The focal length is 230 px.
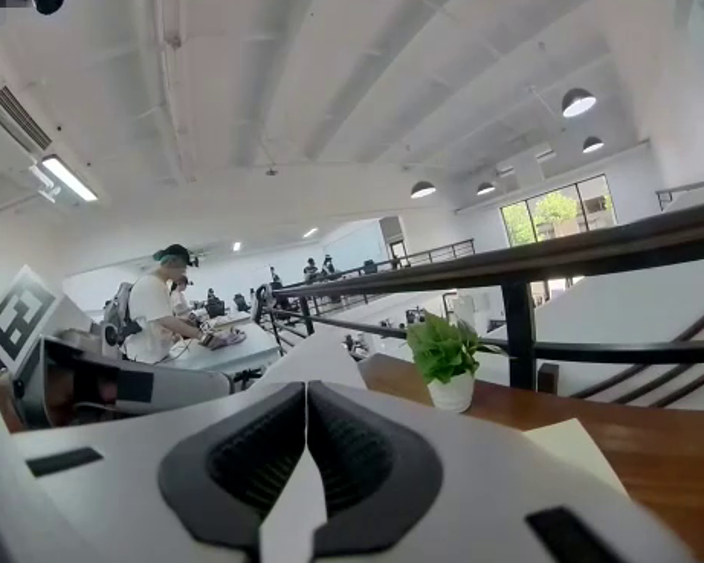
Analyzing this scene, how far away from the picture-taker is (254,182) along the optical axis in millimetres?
3731

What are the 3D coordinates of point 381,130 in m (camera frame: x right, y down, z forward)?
(0.614, -2.713, 3.778)

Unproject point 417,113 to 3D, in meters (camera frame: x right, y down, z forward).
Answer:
(1.247, -2.865, 3.496)

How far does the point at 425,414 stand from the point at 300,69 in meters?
3.34

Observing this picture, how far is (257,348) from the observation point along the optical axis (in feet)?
3.94

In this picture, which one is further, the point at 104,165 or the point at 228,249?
the point at 228,249

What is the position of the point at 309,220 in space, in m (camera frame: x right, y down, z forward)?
(-0.802, -1.182, 4.303)

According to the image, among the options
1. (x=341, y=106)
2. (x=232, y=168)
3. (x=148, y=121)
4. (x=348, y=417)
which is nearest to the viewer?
(x=348, y=417)

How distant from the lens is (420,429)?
2.74 inches

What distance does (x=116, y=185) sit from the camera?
235.4 centimetres

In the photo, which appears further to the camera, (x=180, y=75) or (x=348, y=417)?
(x=180, y=75)

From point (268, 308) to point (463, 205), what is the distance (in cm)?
594.2

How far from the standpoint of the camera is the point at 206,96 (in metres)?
1.92

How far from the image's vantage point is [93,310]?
2825mm

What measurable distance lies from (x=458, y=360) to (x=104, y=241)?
5.01 m

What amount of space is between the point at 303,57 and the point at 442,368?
3183mm

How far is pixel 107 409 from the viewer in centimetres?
8.6

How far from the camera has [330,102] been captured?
2860mm

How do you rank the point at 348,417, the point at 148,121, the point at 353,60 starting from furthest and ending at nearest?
the point at 353,60, the point at 148,121, the point at 348,417

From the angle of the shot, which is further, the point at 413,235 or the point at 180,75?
the point at 413,235

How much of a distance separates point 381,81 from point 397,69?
288 mm

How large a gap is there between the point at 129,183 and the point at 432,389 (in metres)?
4.63

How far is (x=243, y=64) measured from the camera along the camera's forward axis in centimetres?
174.7
